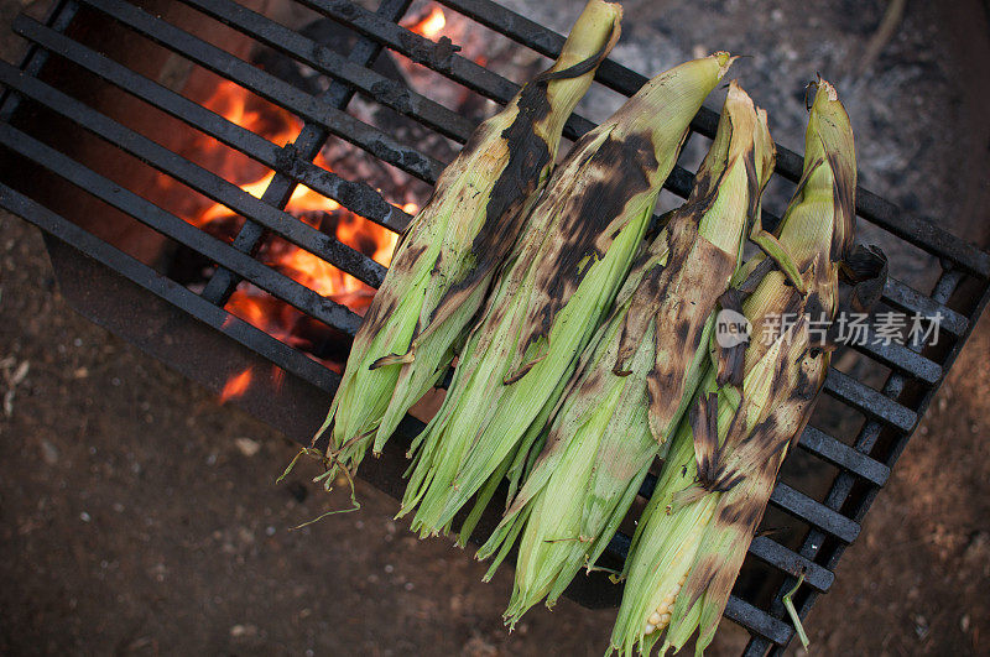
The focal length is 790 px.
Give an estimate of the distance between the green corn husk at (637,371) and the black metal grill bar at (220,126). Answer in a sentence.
distance from the green corn husk at (637,371) to the black metal grill bar at (220,126) is roughly 0.261 meters
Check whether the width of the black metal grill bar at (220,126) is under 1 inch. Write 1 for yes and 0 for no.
1
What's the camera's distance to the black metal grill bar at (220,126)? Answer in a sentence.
The black metal grill bar at (220,126) is at a depth of 0.430 meters.
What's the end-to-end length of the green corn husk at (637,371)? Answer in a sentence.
The span of the green corn husk at (637,371) along its longest direction is 0.254 meters.
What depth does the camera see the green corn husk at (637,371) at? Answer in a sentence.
The estimated depth of the green corn husk at (637,371) from the camera is 0.351 meters.
